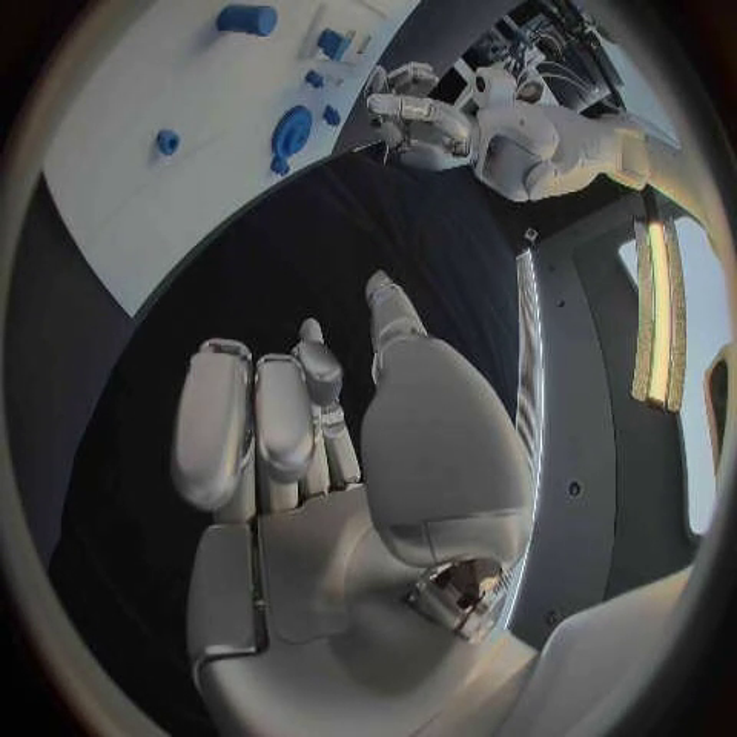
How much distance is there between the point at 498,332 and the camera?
129.4 centimetres

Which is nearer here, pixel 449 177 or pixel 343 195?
pixel 343 195

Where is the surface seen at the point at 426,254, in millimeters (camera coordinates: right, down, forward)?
(322, -459, 969)

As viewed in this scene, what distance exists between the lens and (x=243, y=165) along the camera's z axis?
0.169 metres

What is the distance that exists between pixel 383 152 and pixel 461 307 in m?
0.867

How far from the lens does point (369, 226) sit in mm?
784

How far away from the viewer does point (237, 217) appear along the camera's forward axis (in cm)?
23.1

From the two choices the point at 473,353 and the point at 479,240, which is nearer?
the point at 473,353

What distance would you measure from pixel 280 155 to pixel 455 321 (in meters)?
0.998

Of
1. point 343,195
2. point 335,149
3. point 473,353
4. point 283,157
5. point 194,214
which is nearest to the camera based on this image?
point 194,214

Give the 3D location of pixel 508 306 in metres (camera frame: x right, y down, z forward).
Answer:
(1.290, -0.423, 1.524)

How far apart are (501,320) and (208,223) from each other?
1725mm

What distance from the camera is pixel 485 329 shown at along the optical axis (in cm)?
118.8

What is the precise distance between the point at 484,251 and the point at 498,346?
0.681 m

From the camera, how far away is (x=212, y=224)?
193 millimetres

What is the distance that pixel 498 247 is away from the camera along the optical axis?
168.9cm

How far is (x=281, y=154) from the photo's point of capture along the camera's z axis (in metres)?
0.197

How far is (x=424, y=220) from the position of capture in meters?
1.024

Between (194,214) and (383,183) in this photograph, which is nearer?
(194,214)

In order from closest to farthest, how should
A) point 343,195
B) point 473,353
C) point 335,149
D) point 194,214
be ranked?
point 194,214 < point 335,149 < point 343,195 < point 473,353

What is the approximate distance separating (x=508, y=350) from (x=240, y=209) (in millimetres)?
1731

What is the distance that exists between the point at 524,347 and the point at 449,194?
1.263 meters

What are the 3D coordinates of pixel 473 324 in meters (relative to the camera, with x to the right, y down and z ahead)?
(0.652, -0.195, 1.105)
